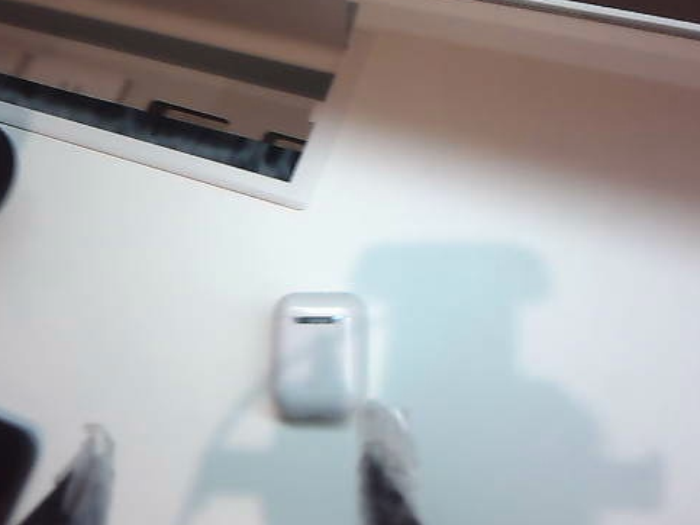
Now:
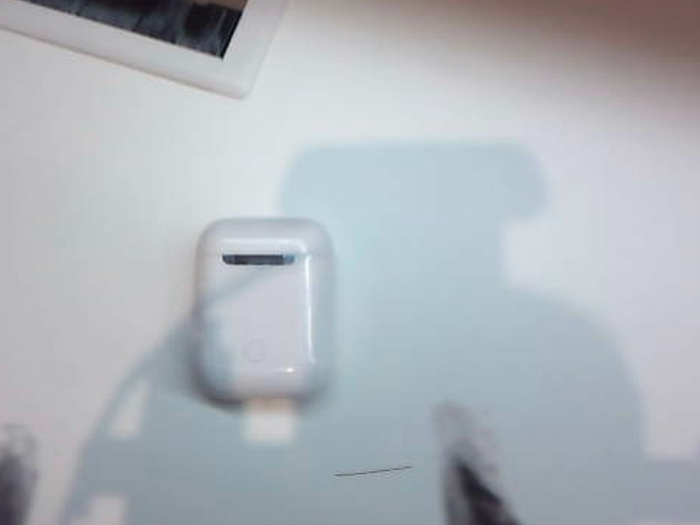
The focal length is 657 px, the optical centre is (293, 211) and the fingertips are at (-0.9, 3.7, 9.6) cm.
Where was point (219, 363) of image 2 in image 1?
[289, 394]
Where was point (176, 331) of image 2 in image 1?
[258, 373]
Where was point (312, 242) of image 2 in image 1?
[352, 309]
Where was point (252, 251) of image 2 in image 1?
[312, 314]
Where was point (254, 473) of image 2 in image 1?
[315, 474]
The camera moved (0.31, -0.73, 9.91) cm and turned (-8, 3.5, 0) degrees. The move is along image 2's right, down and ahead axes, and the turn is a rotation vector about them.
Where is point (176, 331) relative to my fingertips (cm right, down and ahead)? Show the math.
Match in image 1: (258, 373)
Lens distortion: small
Corrected for the turn = (258, 373) rotated by (8, -3.5, 0) degrees = (219, 279)
Parallax in y = 279 - 331 = -52 px
Pixels from centre = 279 - 211 = 68 px
Depth = (focal length × move down - pixels from centre × move ahead) / parallax = (657 × (-0.73) - 68 × 9.91) / (-52) = (-479.61 - 673.88) / (-52) = -1153.49 / (-52) = 22.2 cm
Right of the camera = (x - centre x) × depth / focal length = (176 - 293) × 22.2 / 657 = -4.0 cm
Down from the camera = (y - centre y) × depth / focal length = (331 - 211) × 22.2 / 657 = 4.1 cm
Offset = (right, down, depth) - fingertips = (-4.0, 4.1, 22.2) - (-0.9, 3.7, 9.6) = (-3.1, 0.4, 12.6) cm
Between the fingers? no
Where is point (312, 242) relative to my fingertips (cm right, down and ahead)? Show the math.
Match in image 1: (352, 309)
Lens distortion: small
Corrected for the turn = (352, 309) rotated by (8, -3.5, 0) degrees = (311, 216)
Parallax in y = 216 - 242 = -26 px
Pixels from centre = 216 - 211 = 5 px
Depth = (focal length × move down - pixels from centre × move ahead) / parallax = (657 × (-0.73) - 5 × 9.91) / (-26) = (-479.61 - 49.55) / (-26) = -529.16 / (-26) = 20.4 cm
Right of the camera = (x - centre x) × depth / focal length = (312 - 293) × 20.4 / 657 = 0.6 cm
Down from the camera = (y - centre y) × depth / focal length = (242 - 211) × 20.4 / 657 = 1.0 cm
Offset = (right, down, depth) - fingertips = (0.6, 1.0, 20.4) - (-0.9, 3.7, 9.6) = (1.5, -2.7, 10.8) cm
Between the fingers? no
